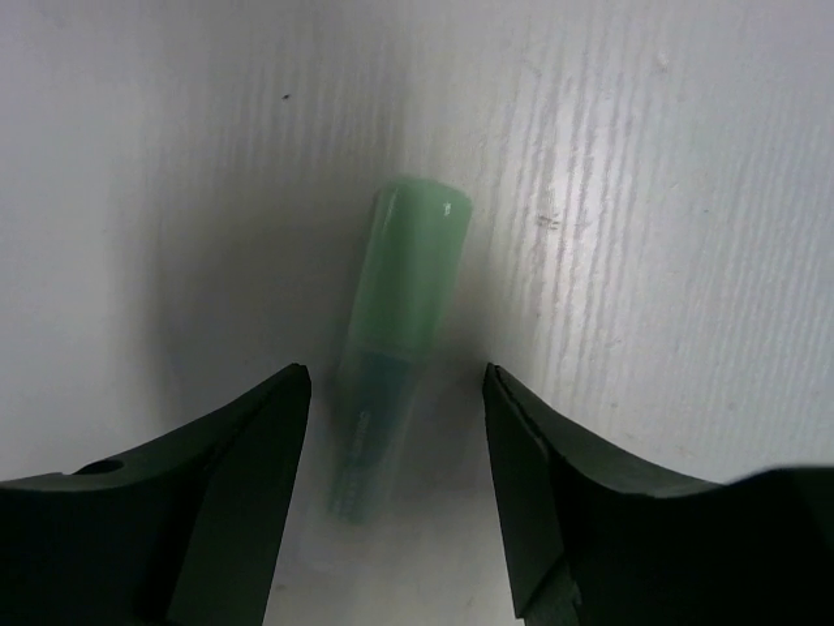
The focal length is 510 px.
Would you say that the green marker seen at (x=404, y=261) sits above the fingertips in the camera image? Yes.
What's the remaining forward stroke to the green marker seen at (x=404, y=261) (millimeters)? 10 mm.
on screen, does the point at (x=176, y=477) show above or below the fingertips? Below.
